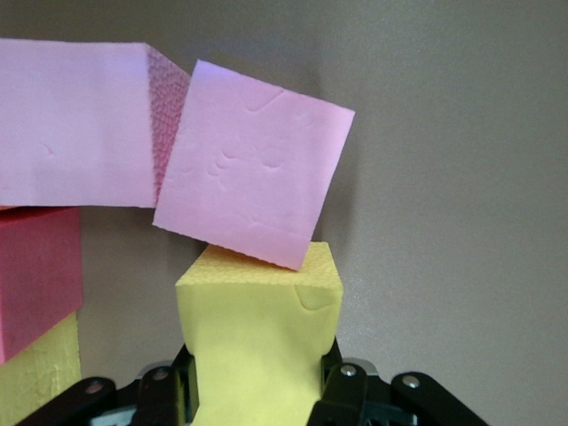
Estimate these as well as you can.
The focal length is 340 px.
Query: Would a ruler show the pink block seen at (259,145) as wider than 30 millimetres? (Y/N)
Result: Y
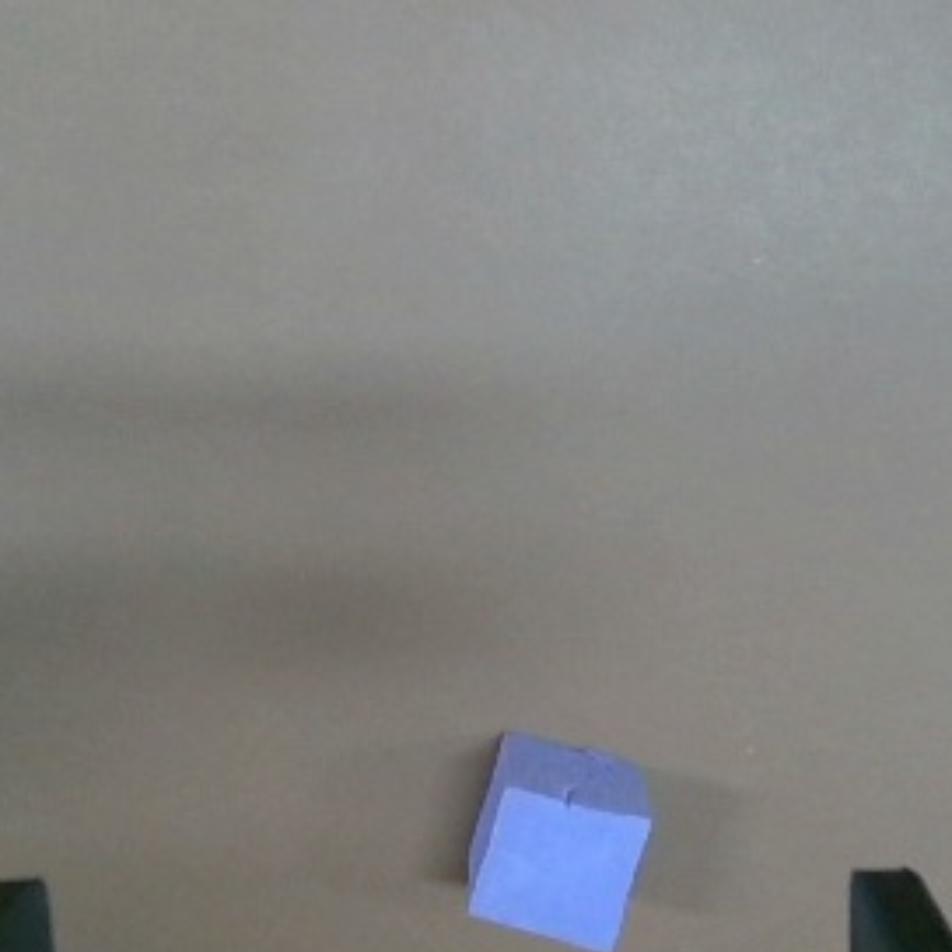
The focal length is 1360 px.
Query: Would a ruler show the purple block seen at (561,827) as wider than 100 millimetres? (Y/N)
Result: N
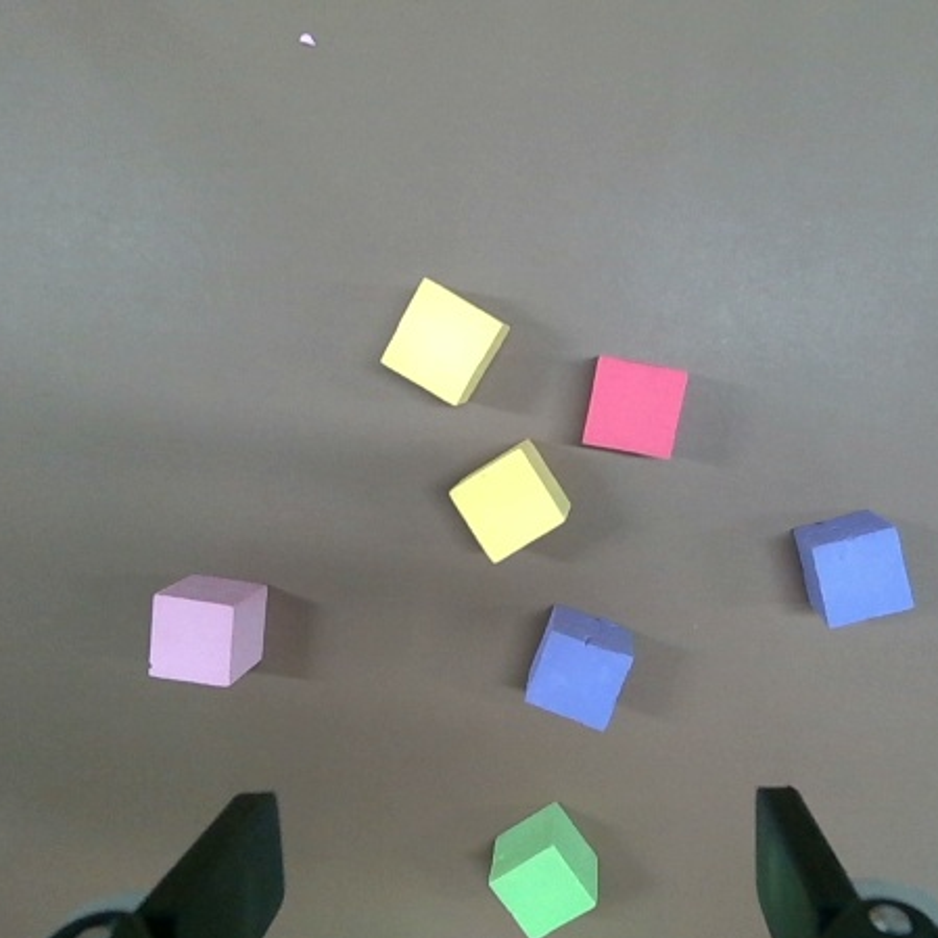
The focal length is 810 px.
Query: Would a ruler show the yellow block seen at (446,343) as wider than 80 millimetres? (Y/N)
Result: N
